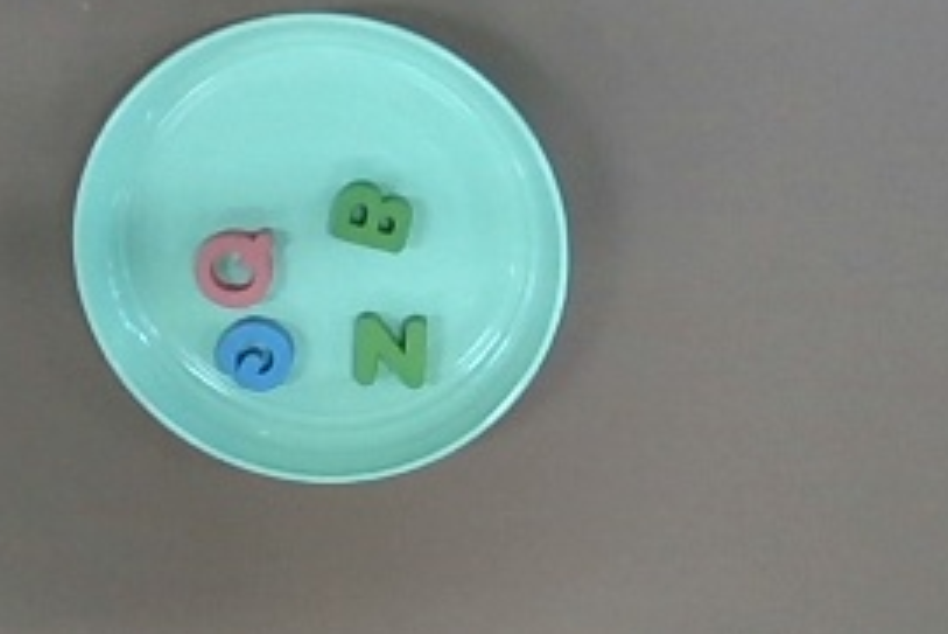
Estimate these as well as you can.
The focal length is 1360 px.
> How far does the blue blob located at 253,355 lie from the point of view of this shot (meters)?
Close to 0.57 m.
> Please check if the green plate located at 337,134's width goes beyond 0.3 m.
nope
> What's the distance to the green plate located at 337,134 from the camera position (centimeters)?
It's roughly 55 cm from the lens.
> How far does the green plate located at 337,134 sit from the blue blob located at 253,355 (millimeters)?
About 102 mm.
